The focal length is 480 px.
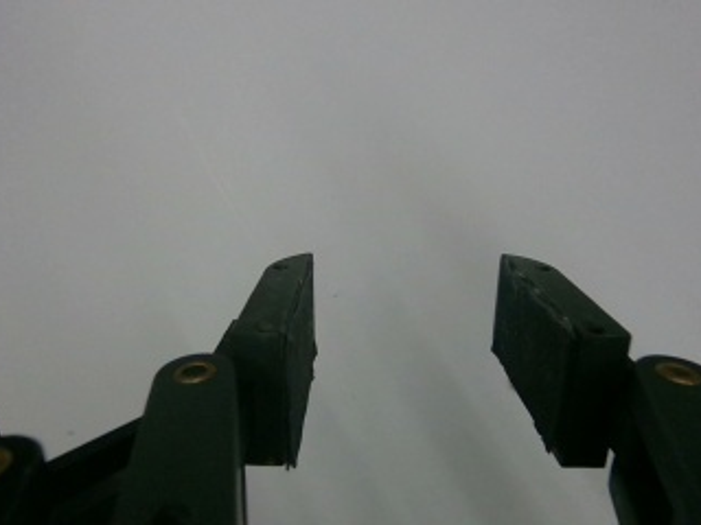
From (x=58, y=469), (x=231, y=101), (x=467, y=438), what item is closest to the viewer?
(x=58, y=469)

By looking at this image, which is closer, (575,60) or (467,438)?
(467,438)

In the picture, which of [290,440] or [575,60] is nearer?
[290,440]

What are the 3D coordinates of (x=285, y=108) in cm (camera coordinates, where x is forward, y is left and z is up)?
(23.1, 3.1, 7.5)

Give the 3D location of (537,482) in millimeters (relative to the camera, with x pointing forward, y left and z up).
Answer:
(178, -71, -84)

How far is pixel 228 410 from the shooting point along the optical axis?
0.063 metres

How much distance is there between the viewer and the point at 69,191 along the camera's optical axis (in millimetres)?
217

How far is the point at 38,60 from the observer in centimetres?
24.0

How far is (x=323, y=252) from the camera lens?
0.682 feet

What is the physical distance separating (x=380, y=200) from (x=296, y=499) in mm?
127

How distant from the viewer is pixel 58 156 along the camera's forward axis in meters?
0.222

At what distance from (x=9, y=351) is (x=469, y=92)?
0.767 feet

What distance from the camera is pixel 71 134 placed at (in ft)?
0.742

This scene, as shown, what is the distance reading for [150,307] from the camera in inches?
7.87

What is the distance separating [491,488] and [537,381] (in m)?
0.117

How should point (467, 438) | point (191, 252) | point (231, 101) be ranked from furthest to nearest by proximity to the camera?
point (231, 101) > point (191, 252) > point (467, 438)

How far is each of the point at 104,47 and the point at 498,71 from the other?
200 millimetres

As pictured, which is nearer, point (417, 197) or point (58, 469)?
point (58, 469)

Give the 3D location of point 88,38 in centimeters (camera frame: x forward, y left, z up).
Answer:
(24.4, 13.3, 11.4)

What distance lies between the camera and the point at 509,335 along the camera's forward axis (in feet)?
0.315

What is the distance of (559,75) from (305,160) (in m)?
0.137

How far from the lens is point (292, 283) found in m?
0.092

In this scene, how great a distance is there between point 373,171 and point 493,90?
77mm
